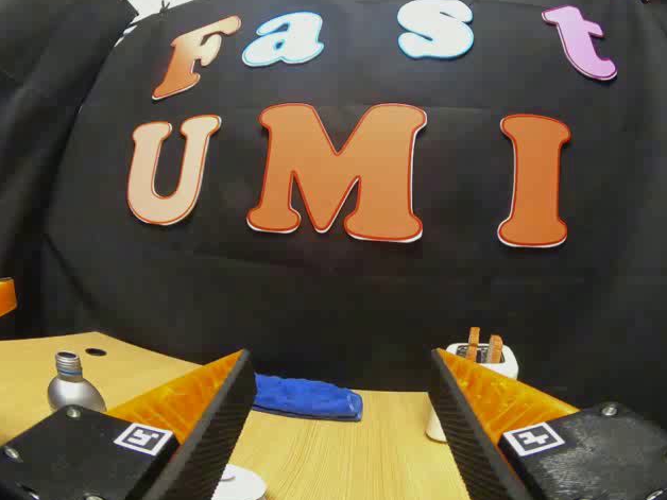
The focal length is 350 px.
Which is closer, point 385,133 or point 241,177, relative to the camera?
point 385,133

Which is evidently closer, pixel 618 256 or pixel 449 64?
pixel 618 256

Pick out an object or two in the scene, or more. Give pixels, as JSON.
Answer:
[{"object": "lidded teacup", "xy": [237, 494]}]

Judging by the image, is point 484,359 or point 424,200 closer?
point 484,359

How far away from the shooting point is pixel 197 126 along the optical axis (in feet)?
2.452

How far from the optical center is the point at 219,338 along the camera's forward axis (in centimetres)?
71.8

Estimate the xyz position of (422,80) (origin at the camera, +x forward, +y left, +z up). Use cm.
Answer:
(63.4, -19.5, 41.6)

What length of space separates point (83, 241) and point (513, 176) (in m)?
1.115

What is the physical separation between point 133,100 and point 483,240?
3.445 feet

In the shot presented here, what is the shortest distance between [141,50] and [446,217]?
113.7 cm

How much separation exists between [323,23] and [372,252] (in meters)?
0.696

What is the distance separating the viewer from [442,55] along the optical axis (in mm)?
628

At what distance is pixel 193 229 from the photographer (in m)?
0.734

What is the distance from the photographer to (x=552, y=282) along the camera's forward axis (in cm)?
56.2

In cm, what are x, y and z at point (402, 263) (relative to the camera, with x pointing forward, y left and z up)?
(64.1, -13.1, -3.2)

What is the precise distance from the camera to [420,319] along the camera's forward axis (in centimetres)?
64.0

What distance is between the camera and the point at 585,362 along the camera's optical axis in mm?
539

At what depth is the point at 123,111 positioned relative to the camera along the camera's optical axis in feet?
2.660
